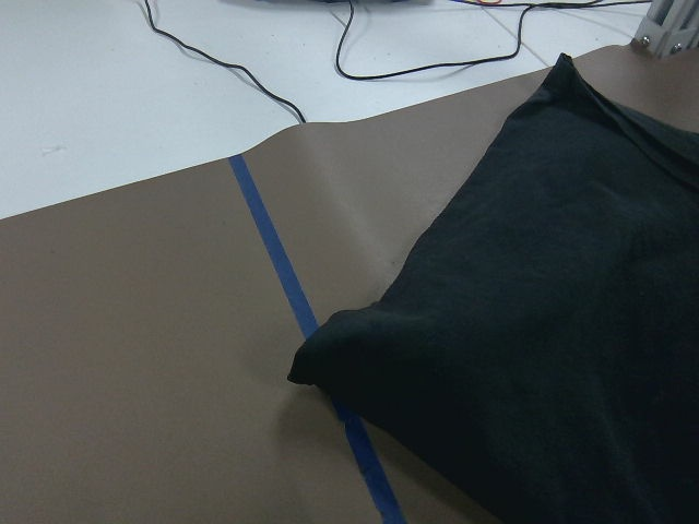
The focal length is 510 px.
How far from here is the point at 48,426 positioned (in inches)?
10.08

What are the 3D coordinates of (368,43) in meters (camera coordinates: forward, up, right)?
(0.641, 0.280, 0.023)

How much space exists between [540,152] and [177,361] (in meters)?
0.285

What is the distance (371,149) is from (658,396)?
238 millimetres

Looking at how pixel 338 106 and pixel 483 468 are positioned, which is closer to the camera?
pixel 483 468

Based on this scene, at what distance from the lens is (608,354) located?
280 mm

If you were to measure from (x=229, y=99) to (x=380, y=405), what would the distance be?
43.7 cm

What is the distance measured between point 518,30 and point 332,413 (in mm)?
599

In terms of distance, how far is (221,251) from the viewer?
31.9 cm

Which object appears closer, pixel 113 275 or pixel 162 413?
pixel 162 413

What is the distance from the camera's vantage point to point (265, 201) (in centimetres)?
34.3

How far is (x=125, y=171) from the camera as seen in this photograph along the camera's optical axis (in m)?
0.504

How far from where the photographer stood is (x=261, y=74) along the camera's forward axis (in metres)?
0.600

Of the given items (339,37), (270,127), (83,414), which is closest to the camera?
(83,414)

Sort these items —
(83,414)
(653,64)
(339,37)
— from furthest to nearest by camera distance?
(339,37) > (653,64) > (83,414)

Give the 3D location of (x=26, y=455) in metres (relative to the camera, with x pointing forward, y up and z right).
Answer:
(0.248, -0.094, -0.158)

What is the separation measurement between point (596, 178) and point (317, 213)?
0.198 metres

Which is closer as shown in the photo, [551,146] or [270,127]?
[551,146]

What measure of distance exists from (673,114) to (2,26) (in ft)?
2.558

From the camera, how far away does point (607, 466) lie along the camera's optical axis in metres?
0.241

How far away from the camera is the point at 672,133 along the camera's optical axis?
1.252 feet

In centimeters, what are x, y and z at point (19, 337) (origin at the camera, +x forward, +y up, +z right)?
(28.4, -4.1, -18.6)

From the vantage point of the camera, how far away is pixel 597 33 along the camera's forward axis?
660mm
